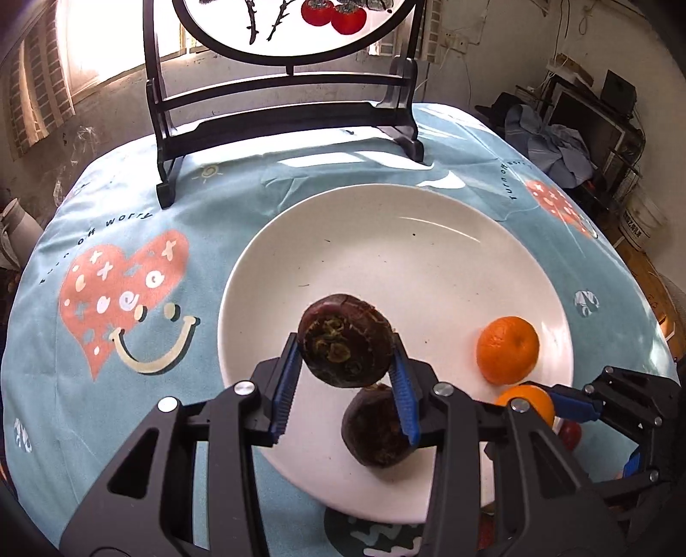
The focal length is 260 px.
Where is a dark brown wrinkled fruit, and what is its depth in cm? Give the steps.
Position in the image: (344, 337)
Edges: (298, 340), (392, 340)
Apparent span = 392 - 298 = 94 px
Real span ≈ 3.9 cm
Distance = focal length × real span / apparent span = 260 × 3.9 / 94 = 10.8 cm
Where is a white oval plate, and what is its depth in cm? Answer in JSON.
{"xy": [439, 268], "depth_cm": 21.5}
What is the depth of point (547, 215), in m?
0.286
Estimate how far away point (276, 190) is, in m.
0.257
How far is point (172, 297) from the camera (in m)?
0.175
